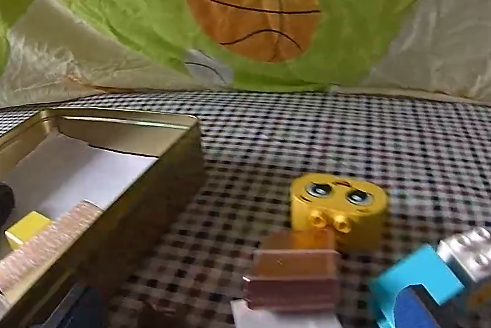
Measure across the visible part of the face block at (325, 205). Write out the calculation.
Actual size: about 6.1 cm
Opposite edges: (289, 195), (382, 223)
Apparent size = sqrt((382 - 289)^2 + (223 - 195)^2) = 97 px
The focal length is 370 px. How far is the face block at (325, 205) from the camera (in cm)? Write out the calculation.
Depth = focal length * actual size / apparent size = 370 * 6.1 / 97 = 23.3 cm
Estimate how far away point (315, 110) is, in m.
0.427
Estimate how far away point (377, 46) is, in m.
0.392
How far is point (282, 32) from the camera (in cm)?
40.1
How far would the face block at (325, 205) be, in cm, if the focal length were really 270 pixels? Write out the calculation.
Depth = focal length * actual size / apparent size = 270 * 6.1 / 97 = 17.0 cm
